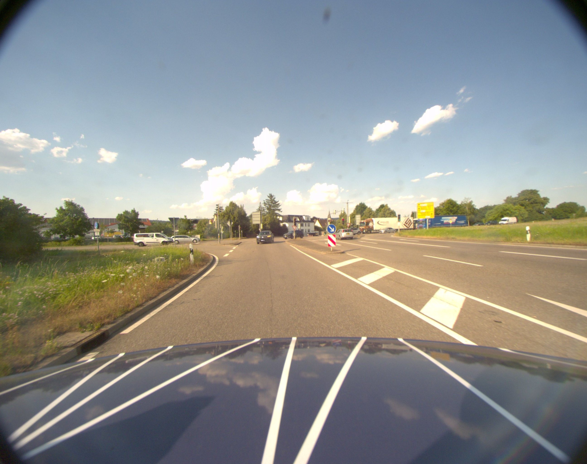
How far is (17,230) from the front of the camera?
37.6ft

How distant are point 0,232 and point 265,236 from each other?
18708 millimetres

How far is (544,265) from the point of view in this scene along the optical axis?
7.29m

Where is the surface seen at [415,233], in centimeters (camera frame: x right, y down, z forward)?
(1590, -10, 2712)

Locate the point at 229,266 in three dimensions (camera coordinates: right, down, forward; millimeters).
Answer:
(-3319, 1606, 10442)

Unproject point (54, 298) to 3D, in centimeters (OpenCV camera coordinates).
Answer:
(-499, 132, 428)

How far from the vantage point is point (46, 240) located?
15540mm

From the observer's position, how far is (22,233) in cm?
1243

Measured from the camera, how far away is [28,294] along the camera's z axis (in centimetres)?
475

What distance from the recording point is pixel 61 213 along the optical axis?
4463 centimetres

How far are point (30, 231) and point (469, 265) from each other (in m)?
23.9

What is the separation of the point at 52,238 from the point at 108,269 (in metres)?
15.0

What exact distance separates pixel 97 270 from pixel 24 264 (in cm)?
1050

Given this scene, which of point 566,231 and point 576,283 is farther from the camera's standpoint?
point 566,231

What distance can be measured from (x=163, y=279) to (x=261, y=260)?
6136mm

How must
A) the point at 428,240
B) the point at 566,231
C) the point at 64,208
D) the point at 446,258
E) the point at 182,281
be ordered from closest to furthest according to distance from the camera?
the point at 182,281
the point at 446,258
the point at 566,231
the point at 428,240
the point at 64,208

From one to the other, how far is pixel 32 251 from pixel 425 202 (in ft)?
139

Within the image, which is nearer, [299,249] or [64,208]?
[299,249]

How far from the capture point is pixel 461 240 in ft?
56.8

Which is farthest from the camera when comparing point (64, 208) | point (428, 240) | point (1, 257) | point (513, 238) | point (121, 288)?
point (64, 208)

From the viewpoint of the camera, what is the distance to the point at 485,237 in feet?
57.1

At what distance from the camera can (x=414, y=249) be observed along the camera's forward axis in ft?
44.7

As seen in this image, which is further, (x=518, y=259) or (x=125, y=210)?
(x=125, y=210)
